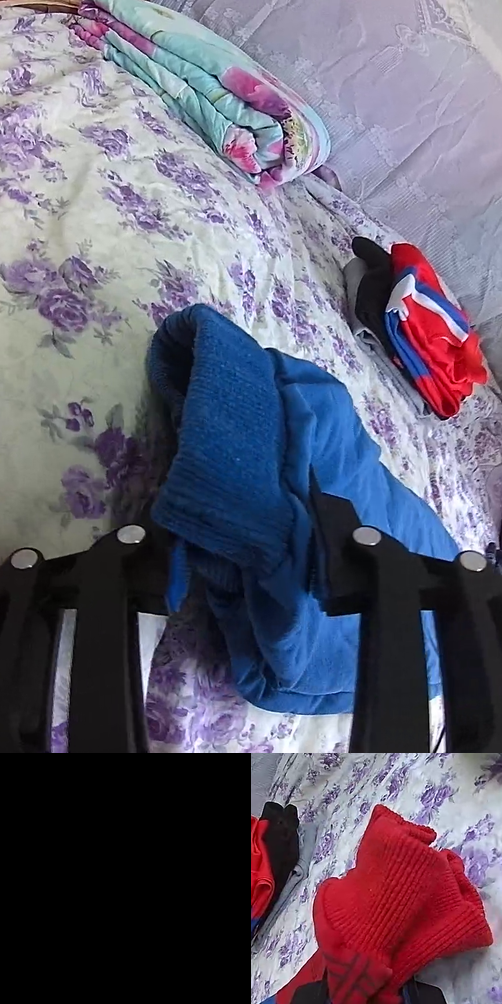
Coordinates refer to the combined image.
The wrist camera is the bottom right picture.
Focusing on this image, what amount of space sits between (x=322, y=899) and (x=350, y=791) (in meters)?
0.44

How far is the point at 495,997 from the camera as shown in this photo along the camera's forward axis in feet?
0.30

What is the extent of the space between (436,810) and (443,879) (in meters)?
0.12

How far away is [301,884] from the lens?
18.64 inches

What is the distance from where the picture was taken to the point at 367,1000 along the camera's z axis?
9.3 centimetres

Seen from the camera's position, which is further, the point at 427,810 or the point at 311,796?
the point at 311,796

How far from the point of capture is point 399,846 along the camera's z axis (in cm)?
9.5

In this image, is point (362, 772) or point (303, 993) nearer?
point (303, 993)

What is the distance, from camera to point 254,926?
50.5 centimetres

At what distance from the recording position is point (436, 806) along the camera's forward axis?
20.4 centimetres

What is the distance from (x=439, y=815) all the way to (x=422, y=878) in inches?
4.48

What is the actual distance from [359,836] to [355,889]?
0.777ft

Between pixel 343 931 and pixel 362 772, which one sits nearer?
pixel 343 931

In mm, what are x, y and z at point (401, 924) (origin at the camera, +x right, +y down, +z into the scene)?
(8, 15, 95)

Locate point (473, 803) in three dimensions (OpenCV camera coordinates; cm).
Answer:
(5.9, -4.6, 16.7)

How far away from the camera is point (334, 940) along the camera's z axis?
0.10m

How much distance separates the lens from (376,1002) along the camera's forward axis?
96mm
